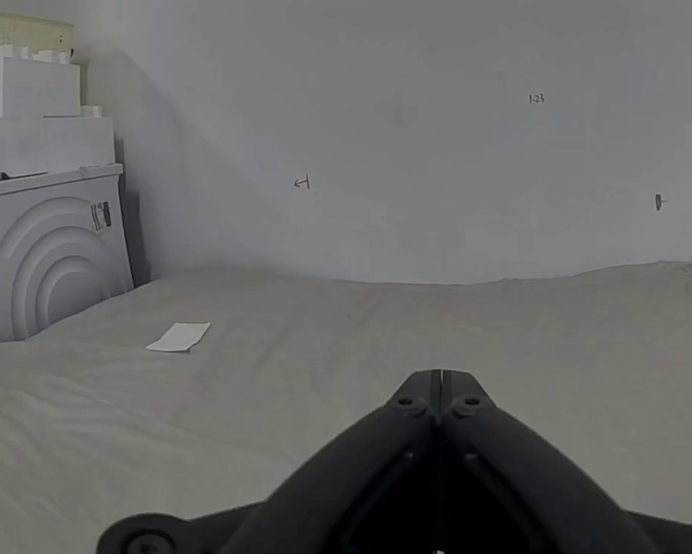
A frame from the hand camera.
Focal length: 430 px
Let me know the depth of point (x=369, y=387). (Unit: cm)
About 62.5 centimetres
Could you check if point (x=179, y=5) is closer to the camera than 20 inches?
No
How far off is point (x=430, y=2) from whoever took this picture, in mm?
About 912 millimetres
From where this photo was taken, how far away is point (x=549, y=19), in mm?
About 836 millimetres
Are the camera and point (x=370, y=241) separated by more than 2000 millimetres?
No
